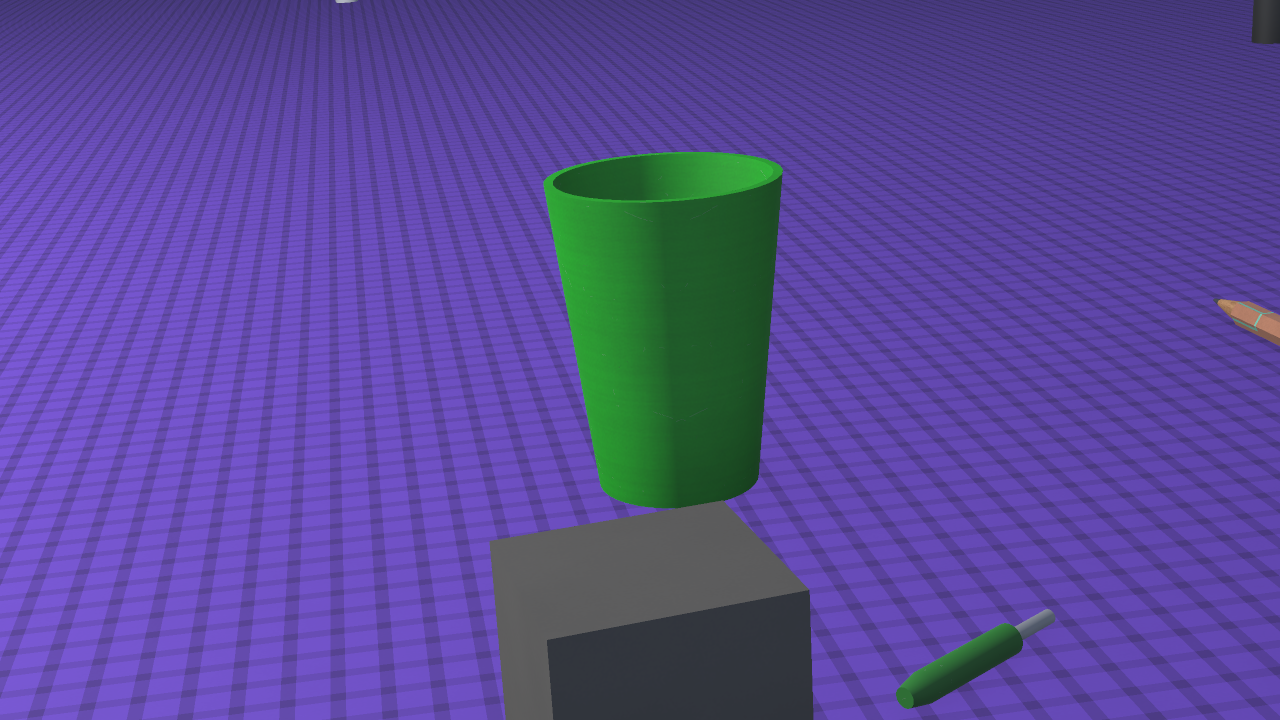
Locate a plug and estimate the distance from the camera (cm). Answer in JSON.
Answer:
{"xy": [969, 661], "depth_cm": 43.5}

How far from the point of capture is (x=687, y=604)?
0.368m

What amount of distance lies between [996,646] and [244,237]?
624 mm

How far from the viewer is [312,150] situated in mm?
1209

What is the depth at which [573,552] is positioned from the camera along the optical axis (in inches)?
15.64

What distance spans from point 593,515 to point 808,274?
295mm

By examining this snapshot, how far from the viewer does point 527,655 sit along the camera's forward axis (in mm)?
380

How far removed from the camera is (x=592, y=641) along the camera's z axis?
359 millimetres

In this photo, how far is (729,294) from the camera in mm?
535

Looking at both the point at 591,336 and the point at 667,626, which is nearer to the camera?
the point at 667,626

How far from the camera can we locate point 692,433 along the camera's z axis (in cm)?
54.9

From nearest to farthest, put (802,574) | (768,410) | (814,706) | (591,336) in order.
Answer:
(814,706)
(802,574)
(591,336)
(768,410)

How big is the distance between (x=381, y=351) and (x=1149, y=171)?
483mm

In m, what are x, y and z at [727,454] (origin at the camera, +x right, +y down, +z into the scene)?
(0.028, 0.030, 0.557)

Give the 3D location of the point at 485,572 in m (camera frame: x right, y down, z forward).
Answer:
(-0.046, 0.064, 0.521)

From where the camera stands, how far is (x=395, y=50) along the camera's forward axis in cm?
170.5

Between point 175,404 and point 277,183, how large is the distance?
17.20 inches

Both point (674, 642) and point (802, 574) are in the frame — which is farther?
point (802, 574)
